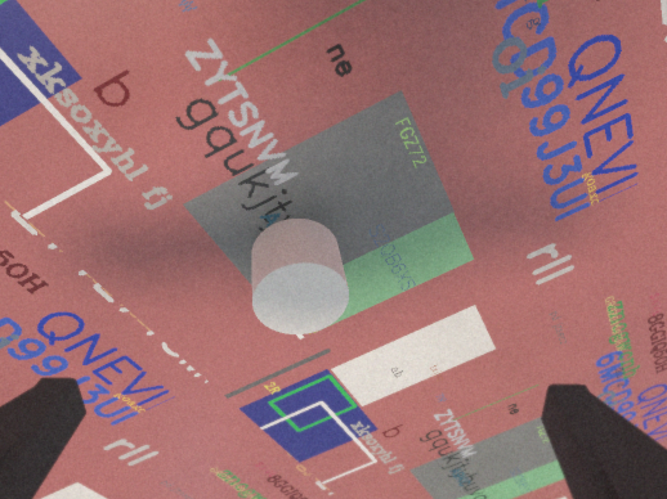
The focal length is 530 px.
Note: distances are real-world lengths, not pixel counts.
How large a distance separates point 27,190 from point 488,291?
0.149m

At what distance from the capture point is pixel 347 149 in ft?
0.483

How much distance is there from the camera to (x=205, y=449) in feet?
0.736

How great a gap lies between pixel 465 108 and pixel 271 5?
5.9cm

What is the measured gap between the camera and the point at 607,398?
0.244 metres

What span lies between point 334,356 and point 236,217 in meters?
0.072

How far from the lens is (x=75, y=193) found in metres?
0.145

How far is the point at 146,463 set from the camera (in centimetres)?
22.4

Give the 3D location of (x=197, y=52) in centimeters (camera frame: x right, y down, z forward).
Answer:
(-3.3, -4.8, 12.6)

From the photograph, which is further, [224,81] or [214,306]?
[214,306]

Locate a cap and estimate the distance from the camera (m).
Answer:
(298,277), 0.145 m

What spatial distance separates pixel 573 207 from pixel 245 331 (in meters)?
0.119

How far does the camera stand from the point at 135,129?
13.6cm

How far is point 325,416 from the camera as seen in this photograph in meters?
0.222

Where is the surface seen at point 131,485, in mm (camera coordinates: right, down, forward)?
(-87, 102, 233)

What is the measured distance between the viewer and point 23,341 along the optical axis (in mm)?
174
